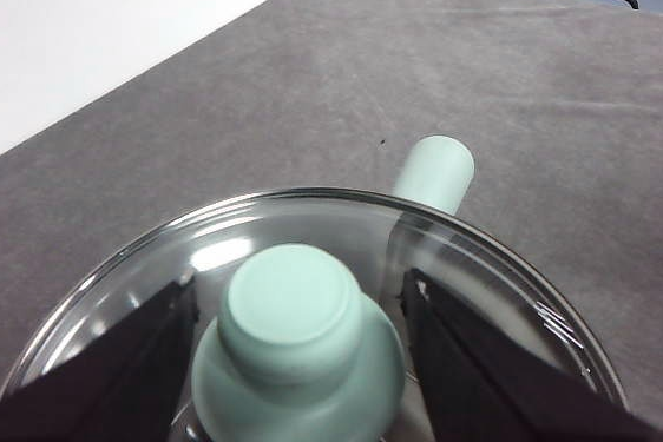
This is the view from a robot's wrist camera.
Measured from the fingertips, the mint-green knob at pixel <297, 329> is 1.6 cm away.
